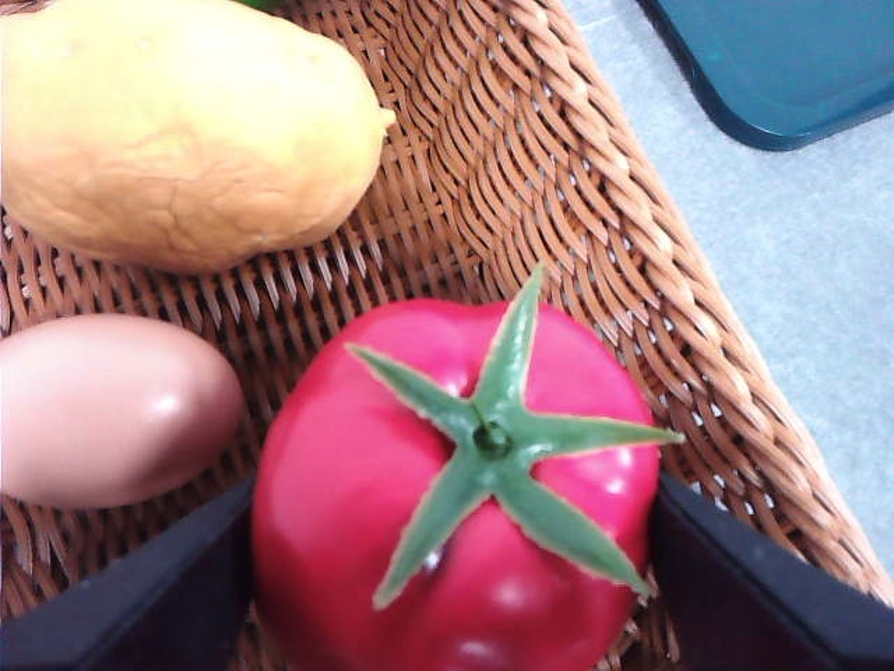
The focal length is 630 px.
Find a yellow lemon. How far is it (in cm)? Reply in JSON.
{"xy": [183, 126], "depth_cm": 13.5}
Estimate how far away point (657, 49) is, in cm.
23.0
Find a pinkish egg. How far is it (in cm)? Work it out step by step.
Location: (113, 406)
Endpoints: (121, 315), (121, 505)
Apparent size = 505 - 315 = 190 px
Real size ~ 4.3 cm
Distance = focal length * real size / apparent size = 630 * 4.3 / 190 = 14.3 cm
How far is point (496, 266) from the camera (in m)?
0.183
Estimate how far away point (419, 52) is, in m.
0.194
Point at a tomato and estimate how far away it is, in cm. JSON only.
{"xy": [461, 489], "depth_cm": 9.2}
